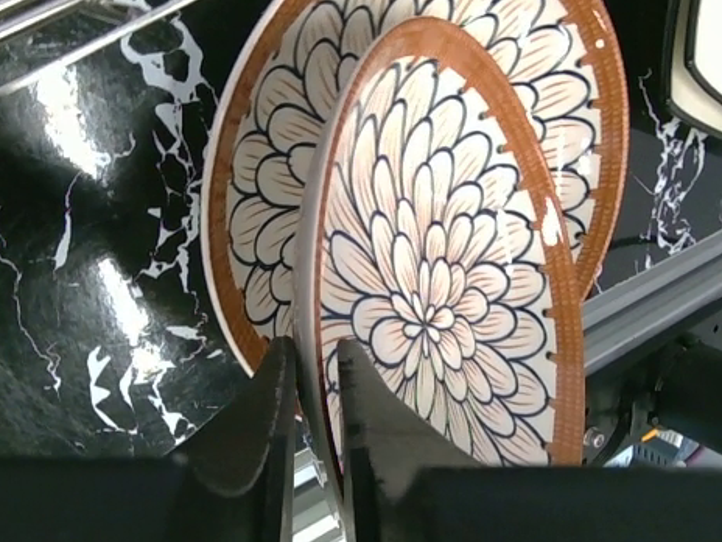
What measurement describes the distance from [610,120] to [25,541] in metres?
0.29

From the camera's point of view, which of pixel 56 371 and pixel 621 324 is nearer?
pixel 56 371

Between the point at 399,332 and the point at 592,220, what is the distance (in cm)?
13.7

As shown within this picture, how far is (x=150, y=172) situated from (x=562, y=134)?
18.2 centimetres

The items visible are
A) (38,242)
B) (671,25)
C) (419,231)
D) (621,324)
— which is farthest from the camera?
(621,324)

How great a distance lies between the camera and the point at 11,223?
0.611ft

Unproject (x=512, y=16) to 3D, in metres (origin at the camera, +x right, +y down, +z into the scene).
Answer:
(0.060, -0.101, 0.244)

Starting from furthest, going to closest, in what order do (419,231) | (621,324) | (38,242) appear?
(621,324)
(419,231)
(38,242)

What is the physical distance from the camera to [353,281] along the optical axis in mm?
192

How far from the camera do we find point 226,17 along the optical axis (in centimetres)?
20.7

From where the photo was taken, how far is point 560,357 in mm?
276

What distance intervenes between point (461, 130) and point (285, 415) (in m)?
0.15

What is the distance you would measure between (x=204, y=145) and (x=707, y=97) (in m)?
0.26

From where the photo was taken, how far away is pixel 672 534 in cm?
3.3

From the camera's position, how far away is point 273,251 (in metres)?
0.21

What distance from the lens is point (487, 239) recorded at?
25.7 centimetres

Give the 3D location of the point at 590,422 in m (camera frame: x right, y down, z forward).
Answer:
(0.144, 0.095, 0.385)

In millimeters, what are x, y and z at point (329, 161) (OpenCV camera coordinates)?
(-8, -27, 152)

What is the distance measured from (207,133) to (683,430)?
0.36m

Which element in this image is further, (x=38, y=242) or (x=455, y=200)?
(x=455, y=200)

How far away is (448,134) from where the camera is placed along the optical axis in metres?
0.22

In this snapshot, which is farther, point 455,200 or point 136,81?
point 455,200

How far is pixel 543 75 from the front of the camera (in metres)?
0.26
